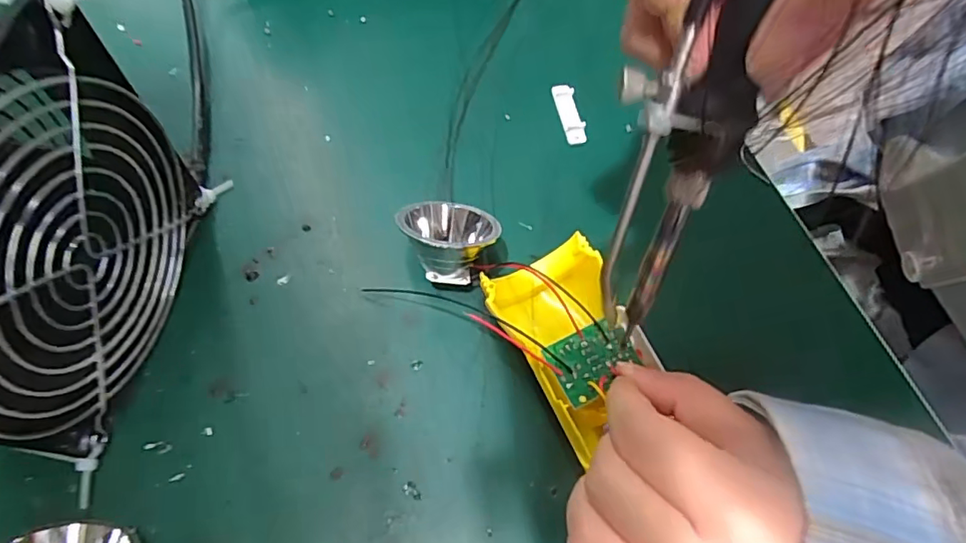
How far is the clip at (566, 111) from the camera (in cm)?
28.7
